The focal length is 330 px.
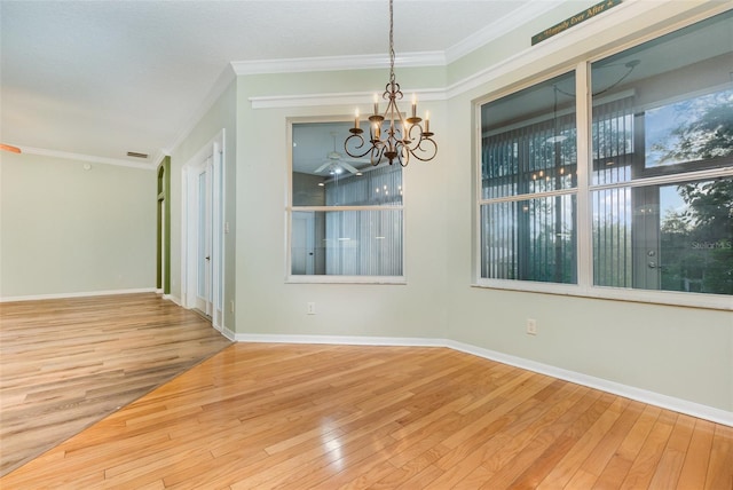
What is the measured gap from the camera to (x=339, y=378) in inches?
99.2

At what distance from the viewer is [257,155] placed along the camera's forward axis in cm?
350

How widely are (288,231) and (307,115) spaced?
1262 mm

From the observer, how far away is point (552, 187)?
2.69 metres

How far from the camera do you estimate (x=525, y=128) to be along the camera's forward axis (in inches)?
114

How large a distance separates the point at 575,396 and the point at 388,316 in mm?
1681

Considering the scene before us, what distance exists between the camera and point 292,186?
3559 mm

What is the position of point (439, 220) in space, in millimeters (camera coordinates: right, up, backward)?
(739, 250, -3312)

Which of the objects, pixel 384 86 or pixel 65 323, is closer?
pixel 384 86

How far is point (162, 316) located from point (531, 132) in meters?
5.25

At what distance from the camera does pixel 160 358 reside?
299 cm

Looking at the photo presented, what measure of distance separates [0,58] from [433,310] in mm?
5132

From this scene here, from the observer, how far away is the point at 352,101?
3.40 meters

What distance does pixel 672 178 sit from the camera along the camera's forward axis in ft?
6.98

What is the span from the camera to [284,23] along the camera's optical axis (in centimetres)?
284

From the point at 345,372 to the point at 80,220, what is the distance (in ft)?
22.9

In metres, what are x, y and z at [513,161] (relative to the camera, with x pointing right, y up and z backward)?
(1.34, 0.76, -2.97)

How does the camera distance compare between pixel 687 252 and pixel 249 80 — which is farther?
pixel 249 80

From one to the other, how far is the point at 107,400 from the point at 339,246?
224cm

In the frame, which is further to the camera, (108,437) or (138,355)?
(138,355)

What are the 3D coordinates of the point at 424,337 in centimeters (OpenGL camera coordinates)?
(59, -94, -333)

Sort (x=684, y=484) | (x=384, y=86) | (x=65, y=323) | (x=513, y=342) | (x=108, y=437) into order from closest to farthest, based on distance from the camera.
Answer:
(x=684, y=484)
(x=108, y=437)
(x=513, y=342)
(x=384, y=86)
(x=65, y=323)

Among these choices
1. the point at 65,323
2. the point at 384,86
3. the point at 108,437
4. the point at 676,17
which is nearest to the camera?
the point at 108,437
